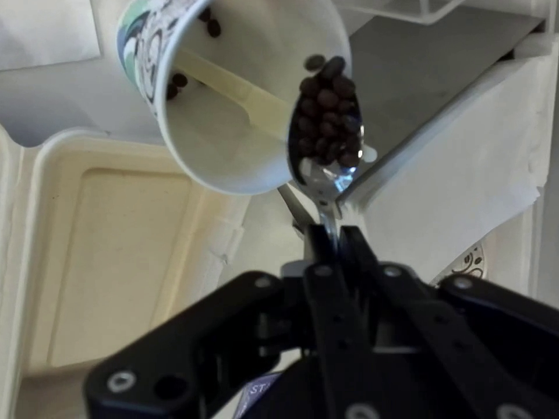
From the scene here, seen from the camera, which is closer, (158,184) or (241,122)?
(241,122)

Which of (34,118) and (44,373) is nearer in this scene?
(34,118)

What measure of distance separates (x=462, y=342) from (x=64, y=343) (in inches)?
12.33

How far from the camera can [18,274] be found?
0.732ft

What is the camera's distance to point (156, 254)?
320mm

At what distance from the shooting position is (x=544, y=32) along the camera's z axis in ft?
0.847

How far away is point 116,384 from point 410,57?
0.862 feet

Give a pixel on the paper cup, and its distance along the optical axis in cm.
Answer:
(222, 153), 20.7 cm

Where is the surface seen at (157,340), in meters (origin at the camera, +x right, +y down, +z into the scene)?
(-0.027, 0.029, 0.094)

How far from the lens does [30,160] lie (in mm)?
198

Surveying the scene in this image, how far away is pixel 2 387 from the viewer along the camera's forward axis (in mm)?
253

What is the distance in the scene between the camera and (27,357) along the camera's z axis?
30.0cm

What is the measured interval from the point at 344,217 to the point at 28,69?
186 mm

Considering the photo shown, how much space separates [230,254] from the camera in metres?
0.319

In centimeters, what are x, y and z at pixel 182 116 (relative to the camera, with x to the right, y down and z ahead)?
(-5.5, -5.3, 24.1)

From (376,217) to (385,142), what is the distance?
42mm

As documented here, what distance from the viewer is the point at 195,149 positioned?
19.6cm

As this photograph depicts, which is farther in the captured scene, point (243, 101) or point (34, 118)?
point (34, 118)
